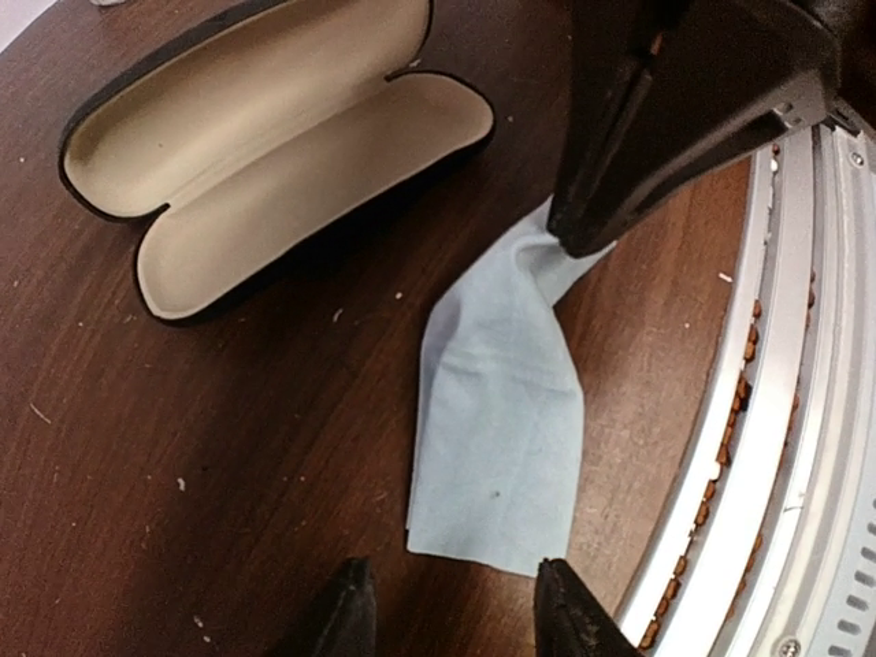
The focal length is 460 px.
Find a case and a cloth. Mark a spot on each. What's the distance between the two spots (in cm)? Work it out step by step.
Case: pixel (278, 115), depth ≈ 16.7 cm
Cloth: pixel (500, 423), depth ≈ 14.3 cm
Difference in the image plane ≈ 14.8 cm
Depth difference = 16.7 − 14.3 = 2.4 cm
Distance = √(difference in the image plane² + depth difference²) = √(14.8² + 2.4²) = 15.0 cm
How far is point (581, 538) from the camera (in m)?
0.14
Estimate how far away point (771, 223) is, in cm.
18.1
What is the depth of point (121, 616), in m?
0.12
